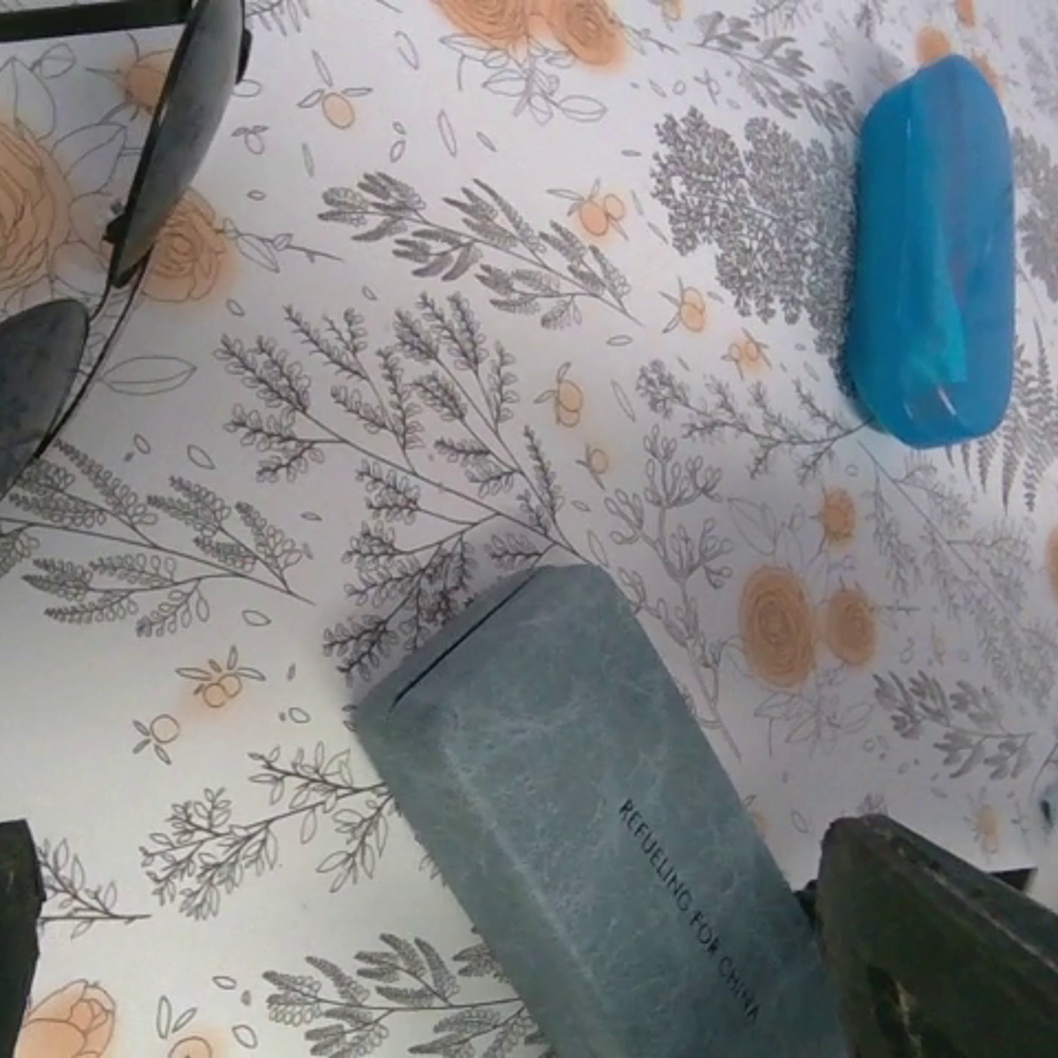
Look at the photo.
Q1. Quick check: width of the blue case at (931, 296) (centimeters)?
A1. 6.0 cm.

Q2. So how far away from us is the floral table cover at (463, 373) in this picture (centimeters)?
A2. 25.3 cm.

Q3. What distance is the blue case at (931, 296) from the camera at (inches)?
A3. 12.9 in.

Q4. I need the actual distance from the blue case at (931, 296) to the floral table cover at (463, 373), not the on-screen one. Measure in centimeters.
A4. 18.7 cm.

